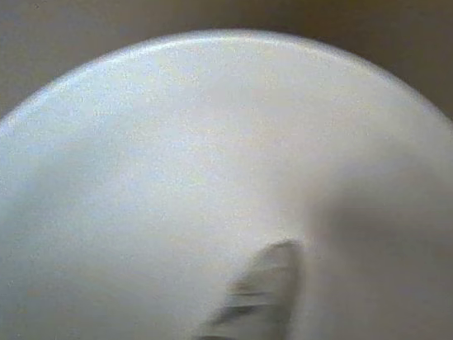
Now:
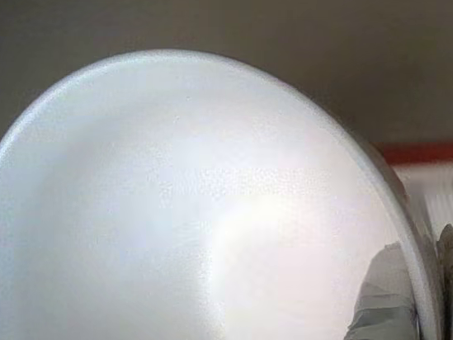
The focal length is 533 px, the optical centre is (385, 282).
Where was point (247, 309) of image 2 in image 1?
out of view
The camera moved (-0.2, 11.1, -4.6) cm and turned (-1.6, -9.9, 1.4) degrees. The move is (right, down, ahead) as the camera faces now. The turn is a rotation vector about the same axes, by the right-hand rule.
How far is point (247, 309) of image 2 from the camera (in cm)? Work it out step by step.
Match in image 1: out of view, so can't triangulate
Depth ≈ 16.7 cm
